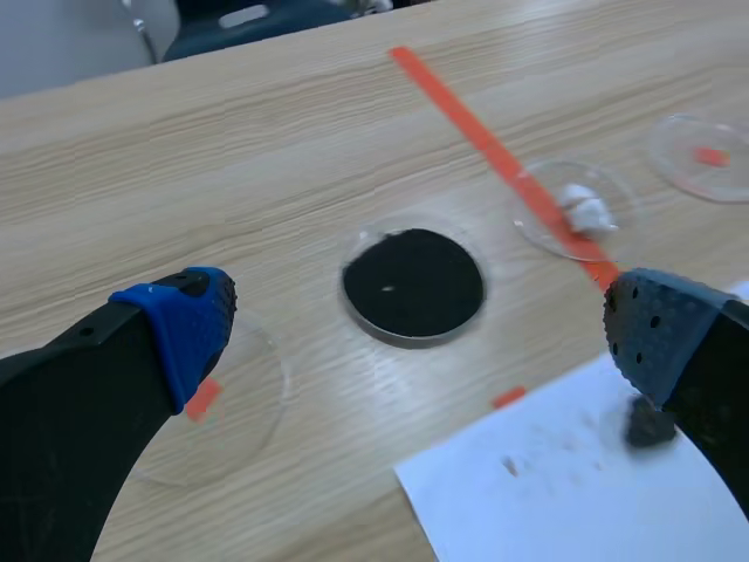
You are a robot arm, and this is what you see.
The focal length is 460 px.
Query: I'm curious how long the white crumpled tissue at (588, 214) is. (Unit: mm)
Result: About 41 millimeters
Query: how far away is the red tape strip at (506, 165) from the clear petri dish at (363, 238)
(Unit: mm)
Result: About 126 millimeters
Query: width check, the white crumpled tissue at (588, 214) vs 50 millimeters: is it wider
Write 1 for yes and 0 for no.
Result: 0
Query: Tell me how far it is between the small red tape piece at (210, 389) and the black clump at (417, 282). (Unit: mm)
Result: About 129 millimeters
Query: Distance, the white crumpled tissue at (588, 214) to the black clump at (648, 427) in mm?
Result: About 140 millimeters
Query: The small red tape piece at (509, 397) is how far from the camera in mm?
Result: About 239 millimeters
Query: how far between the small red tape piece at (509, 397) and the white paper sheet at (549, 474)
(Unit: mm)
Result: About 41 millimeters
